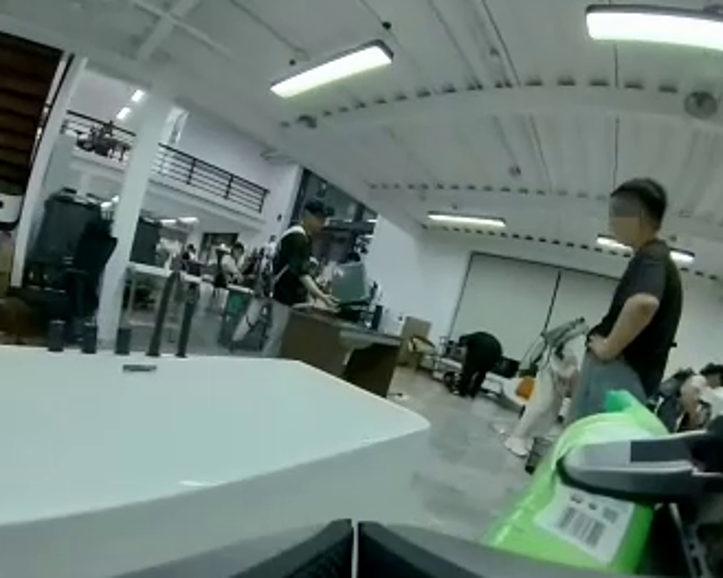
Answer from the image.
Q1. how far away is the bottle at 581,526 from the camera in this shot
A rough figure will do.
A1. 13 centimetres.

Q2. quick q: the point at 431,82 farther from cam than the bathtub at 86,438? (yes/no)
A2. Yes.

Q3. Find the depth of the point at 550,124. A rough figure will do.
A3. 280 centimetres.

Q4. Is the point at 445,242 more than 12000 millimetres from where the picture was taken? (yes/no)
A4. No.

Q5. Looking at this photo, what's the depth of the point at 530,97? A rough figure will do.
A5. 241 centimetres.

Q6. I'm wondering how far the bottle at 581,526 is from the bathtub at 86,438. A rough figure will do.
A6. 67 centimetres.

